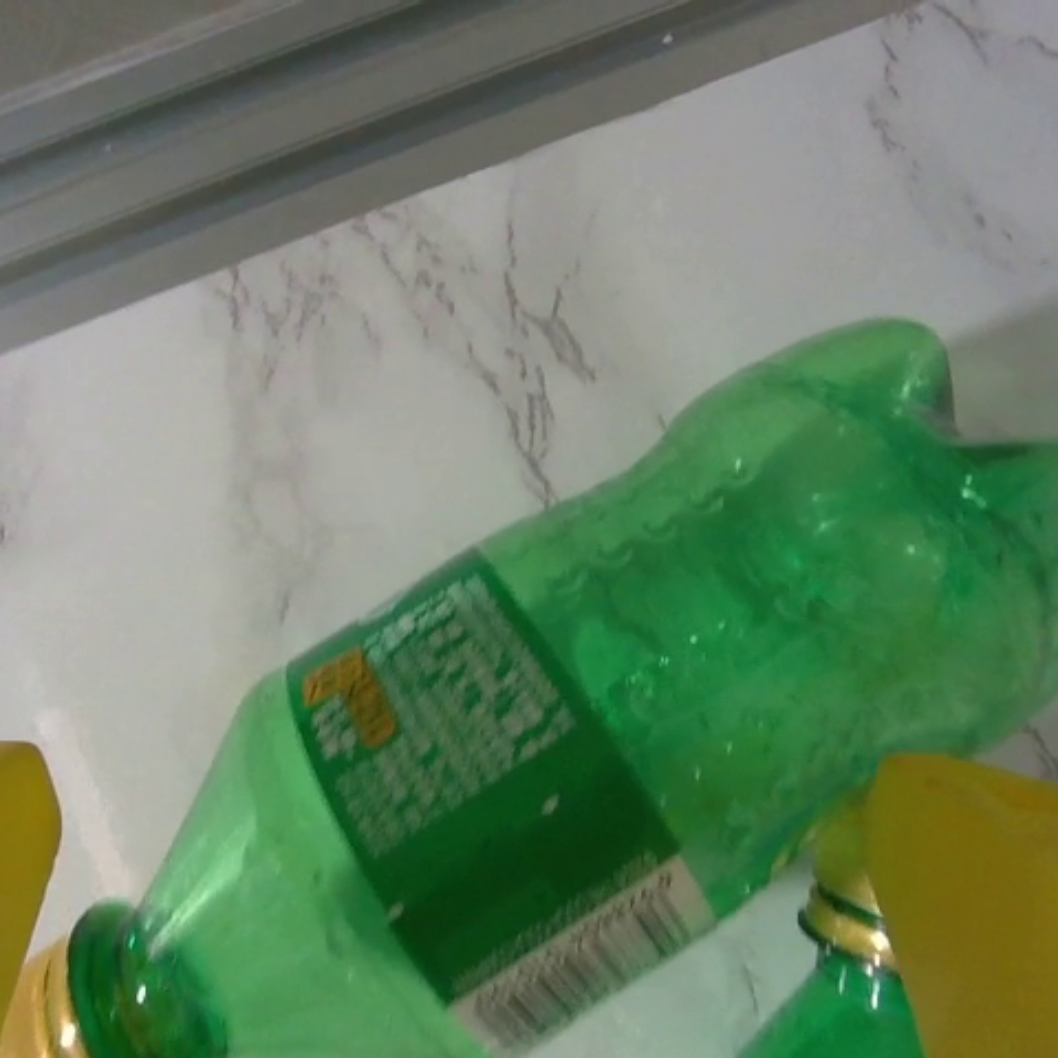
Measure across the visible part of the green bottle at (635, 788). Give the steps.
Actual span ≈ 5.3 cm
Edge pixels: (479, 547), (721, 921)
Span in the image = √((721 − 479)² + (921 − 547)²) = 445 px
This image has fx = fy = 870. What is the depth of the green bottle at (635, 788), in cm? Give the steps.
Depth = focal length × actual span / span in the image = 870 × 5.3 / 445 = 10.4 cm
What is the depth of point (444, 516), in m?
0.156
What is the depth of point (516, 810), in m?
0.094
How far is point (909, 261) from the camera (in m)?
0.159
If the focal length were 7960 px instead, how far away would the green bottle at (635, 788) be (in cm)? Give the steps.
Depth = focal length × actual span / span in the image = 7960 × 5.3 / 445 = 94.8 cm
